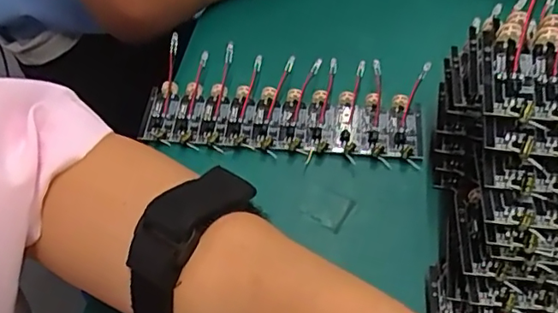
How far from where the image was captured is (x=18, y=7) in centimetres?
55.4

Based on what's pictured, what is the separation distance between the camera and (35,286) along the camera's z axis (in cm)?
88.1

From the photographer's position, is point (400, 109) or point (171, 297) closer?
point (171, 297)

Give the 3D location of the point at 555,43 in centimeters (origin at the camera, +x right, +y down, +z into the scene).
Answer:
(11.6, -4.6, 24.0)

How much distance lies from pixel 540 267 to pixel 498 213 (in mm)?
29

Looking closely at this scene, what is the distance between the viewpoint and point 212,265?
0.173m

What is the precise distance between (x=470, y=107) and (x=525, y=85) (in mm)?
37

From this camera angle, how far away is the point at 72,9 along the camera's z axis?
1.783 ft

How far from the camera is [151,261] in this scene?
183 millimetres

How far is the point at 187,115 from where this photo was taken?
1.078 feet

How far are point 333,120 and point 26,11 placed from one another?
38.9 cm

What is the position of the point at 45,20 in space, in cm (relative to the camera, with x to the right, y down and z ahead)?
(-23.9, -13.7, 55.3)

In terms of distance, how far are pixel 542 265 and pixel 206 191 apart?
13.8 centimetres

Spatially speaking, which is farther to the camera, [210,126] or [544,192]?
[210,126]

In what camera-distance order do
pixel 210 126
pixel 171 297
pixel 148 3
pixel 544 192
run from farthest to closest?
pixel 148 3
pixel 210 126
pixel 544 192
pixel 171 297

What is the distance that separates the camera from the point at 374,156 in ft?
1.019

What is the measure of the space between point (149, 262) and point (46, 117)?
8.3 cm

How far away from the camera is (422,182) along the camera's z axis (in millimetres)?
302

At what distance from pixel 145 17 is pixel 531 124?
0.268 metres

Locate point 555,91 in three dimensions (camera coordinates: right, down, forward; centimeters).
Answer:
(11.1, -2.5, 22.8)

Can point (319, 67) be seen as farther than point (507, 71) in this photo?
Yes

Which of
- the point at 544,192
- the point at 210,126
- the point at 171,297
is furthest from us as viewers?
the point at 210,126

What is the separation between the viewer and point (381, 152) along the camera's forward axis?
312 mm
